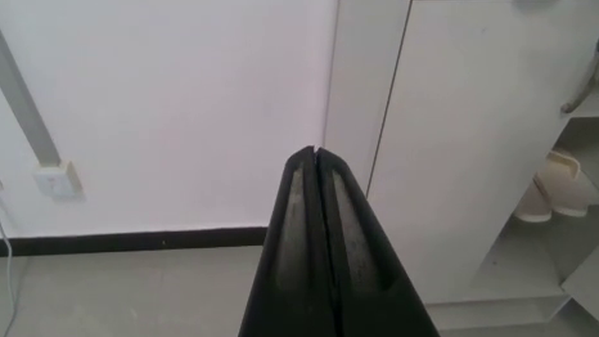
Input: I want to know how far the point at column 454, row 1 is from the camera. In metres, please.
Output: 0.349m
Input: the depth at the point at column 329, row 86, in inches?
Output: 26.2in
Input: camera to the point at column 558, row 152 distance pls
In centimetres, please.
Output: 74.3cm
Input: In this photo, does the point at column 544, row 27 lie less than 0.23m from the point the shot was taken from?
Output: No
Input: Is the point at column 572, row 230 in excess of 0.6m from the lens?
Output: Yes
